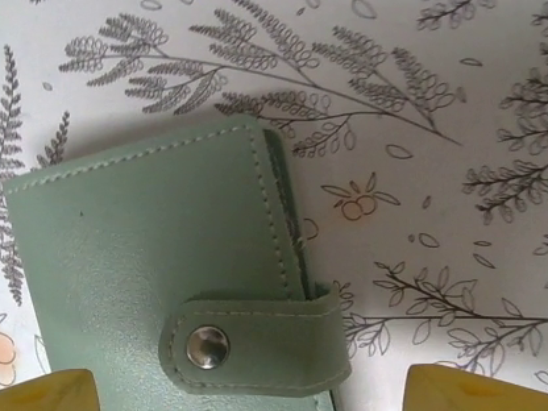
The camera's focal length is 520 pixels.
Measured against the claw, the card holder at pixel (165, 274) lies left.
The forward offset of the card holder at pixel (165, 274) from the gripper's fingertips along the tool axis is 3.4 centimetres.
